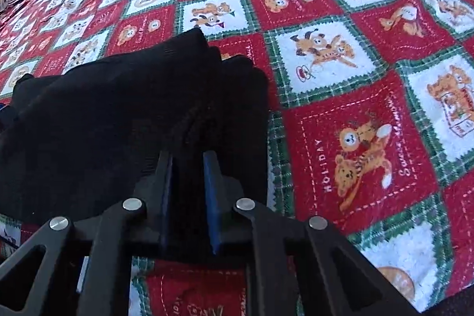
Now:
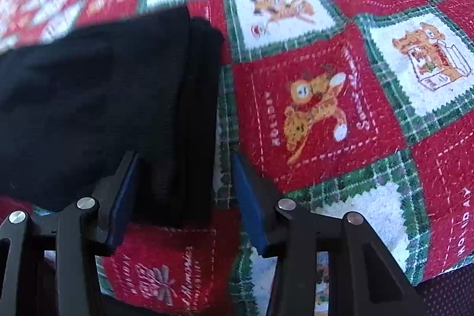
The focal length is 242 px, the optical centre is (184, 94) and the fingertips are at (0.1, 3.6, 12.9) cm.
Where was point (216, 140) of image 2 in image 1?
[269, 184]
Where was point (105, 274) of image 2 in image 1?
[150, 312]
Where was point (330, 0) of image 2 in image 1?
[367, 41]
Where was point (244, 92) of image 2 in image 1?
[296, 139]
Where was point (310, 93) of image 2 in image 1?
[358, 141]
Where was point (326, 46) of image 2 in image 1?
[369, 93]
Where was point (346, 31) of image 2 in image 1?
[388, 79]
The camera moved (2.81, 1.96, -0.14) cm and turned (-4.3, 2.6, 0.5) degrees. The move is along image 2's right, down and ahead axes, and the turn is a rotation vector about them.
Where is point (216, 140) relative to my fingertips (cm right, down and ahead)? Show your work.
Same point in image 1: (269, 184)
Lens distortion: too large to triangulate
Depth by eye ≈ 13.7 cm
Right of the camera = (x - centre x) × depth / focal length = (216 - 184) × 13.7 / 242 = 1.8 cm
Down from the camera = (y - centre y) × depth / focal length = (140 - 94) × 13.7 / 242 = 2.6 cm
Offset = (right, down, depth) - fingertips = (1.8, 2.6, 13.7) - (0.1, 3.6, 12.9) = (1.7, -1.0, 0.8) cm
Between the fingers? maybe
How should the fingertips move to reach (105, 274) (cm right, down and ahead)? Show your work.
Same point in image 1: (150, 312)
Lens distortion: too large to triangulate
Depth by eye ≈ 12.2 cm
Right of the camera ≈ -5.4 cm
Down from the camera ≈ 12.1 cm
Offset = (right, down, depth) - fingertips = (-5.4, 12.1, 12.2) - (0.1, 3.6, 12.9) = (-5.5, 8.5, -0.7) cm
Between the fingers? no
